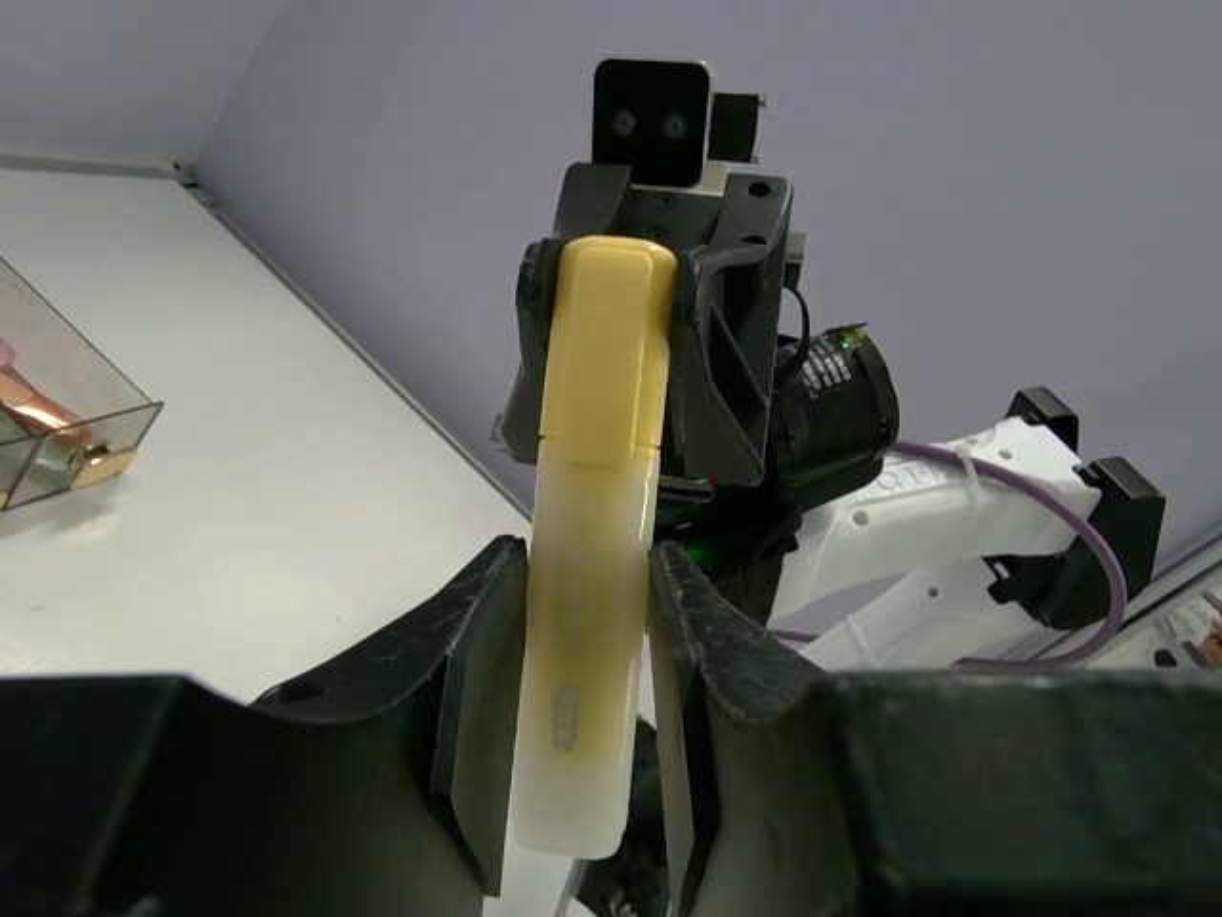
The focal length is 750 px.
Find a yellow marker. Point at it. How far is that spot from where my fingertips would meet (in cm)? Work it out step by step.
Where the fingertips would meet: pixel (587, 551), depth ≈ 14.9 cm
Yellow marker: pixel (608, 358), depth ≈ 13.9 cm
Ahead = object depth - fingertip depth = 13.9 - 14.9 = -1.0 cm
Right of the fingertips ≈ 0.4 cm
Down from the fingertips ≈ -3.7 cm
Straight-line distance = sqrt(ahead^2 + right^2 + down^2) = sqrt((-1.0)^2 + 0.4^2 + (-3.7)^2) = 3.9 cm
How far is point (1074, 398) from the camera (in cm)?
68.8
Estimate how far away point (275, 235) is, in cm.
83.3
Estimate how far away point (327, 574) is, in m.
0.549
